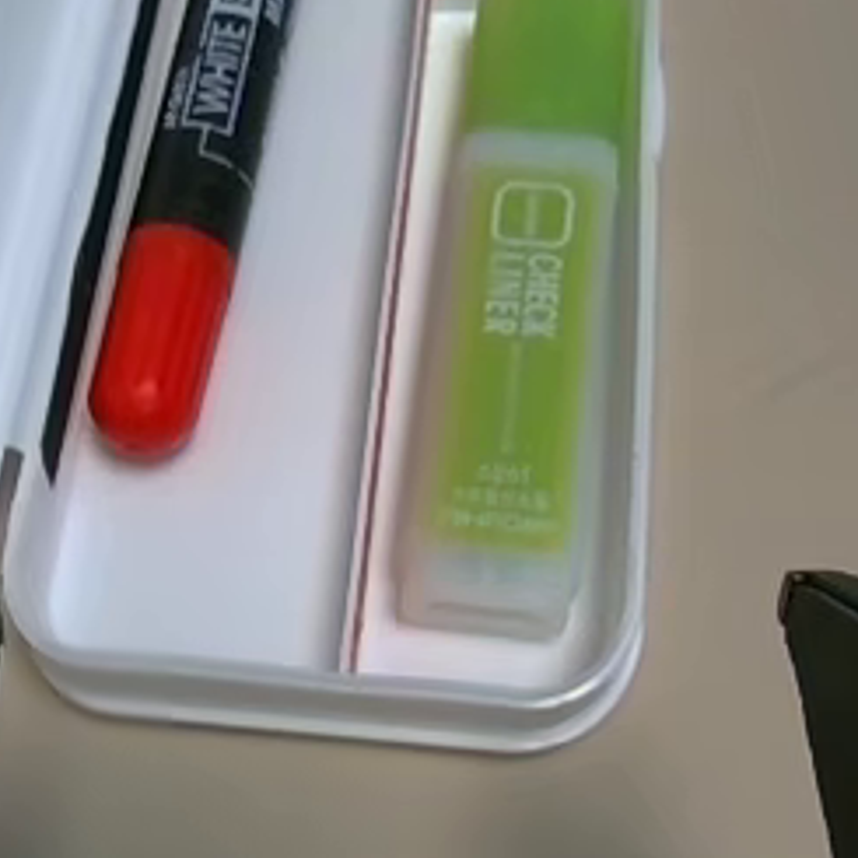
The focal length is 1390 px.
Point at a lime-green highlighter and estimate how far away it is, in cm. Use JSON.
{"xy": [499, 523], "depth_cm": 19.0}
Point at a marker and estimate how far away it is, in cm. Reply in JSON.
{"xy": [194, 204], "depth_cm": 21.0}
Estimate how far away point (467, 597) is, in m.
0.19
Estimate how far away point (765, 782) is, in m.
0.18
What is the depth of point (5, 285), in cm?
20.6
